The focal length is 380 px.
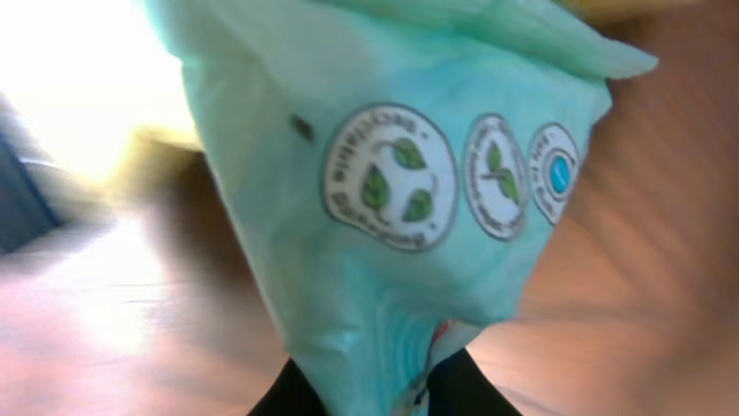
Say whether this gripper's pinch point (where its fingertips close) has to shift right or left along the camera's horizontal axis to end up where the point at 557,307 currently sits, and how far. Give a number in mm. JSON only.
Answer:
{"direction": "right", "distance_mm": 67}

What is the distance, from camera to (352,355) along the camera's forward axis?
6.3 cm

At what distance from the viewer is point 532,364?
14.2 cm

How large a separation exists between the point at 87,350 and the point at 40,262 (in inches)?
1.04

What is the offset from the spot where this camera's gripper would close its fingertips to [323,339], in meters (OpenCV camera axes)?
(-0.007, -0.012, -0.031)

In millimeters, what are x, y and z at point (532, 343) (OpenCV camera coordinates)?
(61, 50, 136)

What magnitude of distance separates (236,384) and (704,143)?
0.510 ft

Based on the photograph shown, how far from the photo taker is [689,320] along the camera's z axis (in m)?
0.156

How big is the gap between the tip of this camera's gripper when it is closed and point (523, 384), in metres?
0.088

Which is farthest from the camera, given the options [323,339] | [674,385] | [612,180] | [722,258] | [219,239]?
[674,385]

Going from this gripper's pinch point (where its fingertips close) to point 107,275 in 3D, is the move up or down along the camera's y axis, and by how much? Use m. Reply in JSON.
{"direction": "up", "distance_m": 0.019}

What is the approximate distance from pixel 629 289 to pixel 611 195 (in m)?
0.046

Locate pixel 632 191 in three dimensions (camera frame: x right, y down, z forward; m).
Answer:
(0.081, -0.005, 0.113)

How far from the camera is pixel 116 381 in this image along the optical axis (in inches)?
3.81

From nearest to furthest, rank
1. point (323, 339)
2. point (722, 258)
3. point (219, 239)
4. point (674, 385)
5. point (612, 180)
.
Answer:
1. point (323, 339)
2. point (219, 239)
3. point (612, 180)
4. point (722, 258)
5. point (674, 385)

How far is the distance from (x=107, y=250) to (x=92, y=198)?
0.012 m

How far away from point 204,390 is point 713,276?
0.614ft

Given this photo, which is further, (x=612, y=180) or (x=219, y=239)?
(x=612, y=180)

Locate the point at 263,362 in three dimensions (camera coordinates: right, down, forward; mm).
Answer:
(-29, 44, 107)

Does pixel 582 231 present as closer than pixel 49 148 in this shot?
No

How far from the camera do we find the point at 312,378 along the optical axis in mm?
63

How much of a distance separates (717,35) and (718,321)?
0.132 m

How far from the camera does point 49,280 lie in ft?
0.262

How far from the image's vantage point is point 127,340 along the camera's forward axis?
92 mm

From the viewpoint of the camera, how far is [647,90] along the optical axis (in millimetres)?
100

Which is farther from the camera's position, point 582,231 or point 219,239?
point 582,231

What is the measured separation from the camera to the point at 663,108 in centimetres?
10.3
